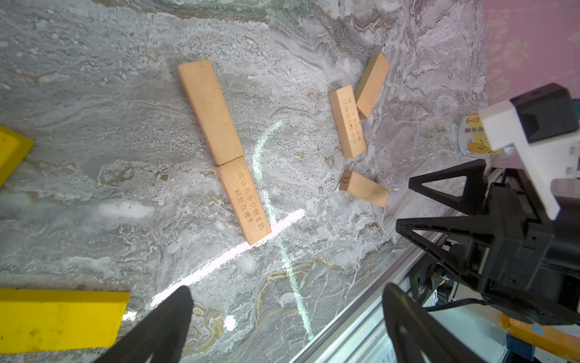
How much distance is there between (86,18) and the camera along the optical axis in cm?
13.4

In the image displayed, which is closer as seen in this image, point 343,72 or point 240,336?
point 240,336

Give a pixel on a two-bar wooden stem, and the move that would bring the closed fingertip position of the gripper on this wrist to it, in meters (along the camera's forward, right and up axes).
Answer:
(224, 151), offset (0.074, -0.053, 0.071)

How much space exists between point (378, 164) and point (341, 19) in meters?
0.174

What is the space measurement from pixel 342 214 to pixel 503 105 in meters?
0.172

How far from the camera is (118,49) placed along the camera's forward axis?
0.469ft

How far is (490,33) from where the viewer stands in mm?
428

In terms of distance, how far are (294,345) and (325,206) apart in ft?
0.518

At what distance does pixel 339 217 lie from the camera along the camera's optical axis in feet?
0.851

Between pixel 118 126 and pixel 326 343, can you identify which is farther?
pixel 326 343

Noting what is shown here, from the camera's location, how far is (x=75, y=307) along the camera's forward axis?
132 mm

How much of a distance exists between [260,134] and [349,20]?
0.566 ft

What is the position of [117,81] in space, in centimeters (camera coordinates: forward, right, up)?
(14.4, -12.1, 6.5)

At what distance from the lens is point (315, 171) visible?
0.771 feet

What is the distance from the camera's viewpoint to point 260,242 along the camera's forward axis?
0.682 feet

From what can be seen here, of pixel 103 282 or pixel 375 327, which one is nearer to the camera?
pixel 103 282

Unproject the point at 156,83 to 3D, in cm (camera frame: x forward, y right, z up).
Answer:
(15.5, -10.0, 6.8)

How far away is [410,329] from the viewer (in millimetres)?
75
